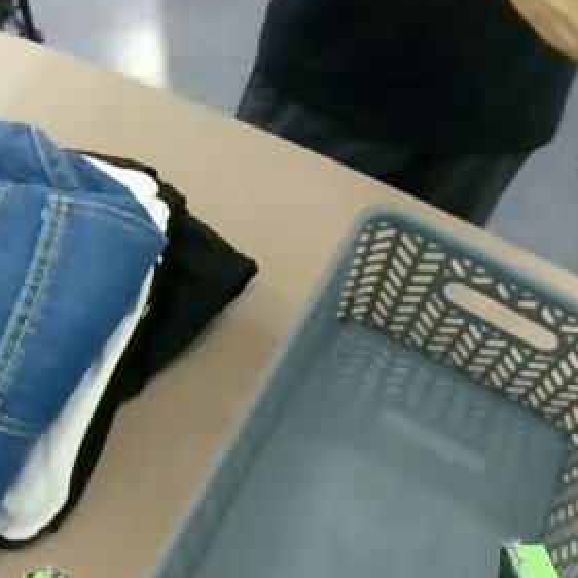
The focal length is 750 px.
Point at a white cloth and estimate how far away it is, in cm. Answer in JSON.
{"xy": [40, 492], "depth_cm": 43.0}
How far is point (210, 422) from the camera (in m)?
0.51
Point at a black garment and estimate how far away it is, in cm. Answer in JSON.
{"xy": [465, 184], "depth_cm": 78.8}
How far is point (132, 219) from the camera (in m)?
0.39
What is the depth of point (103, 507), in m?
0.47
